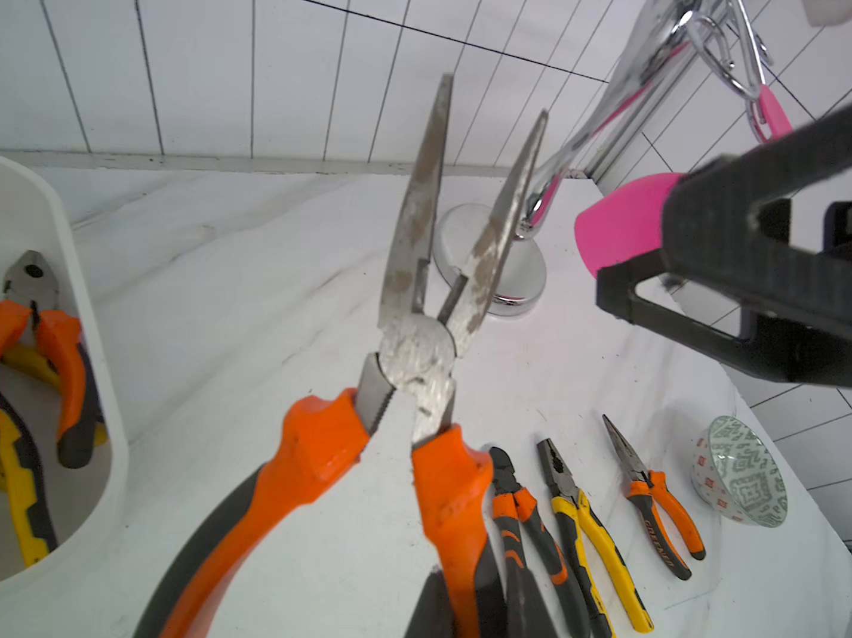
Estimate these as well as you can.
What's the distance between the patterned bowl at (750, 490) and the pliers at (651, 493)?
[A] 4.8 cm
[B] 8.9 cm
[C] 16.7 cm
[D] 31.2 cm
C
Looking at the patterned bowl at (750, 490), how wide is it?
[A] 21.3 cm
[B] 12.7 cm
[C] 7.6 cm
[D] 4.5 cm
B
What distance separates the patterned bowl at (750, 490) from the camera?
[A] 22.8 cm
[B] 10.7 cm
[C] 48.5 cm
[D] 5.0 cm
C
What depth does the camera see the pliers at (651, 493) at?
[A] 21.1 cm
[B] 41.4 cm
B
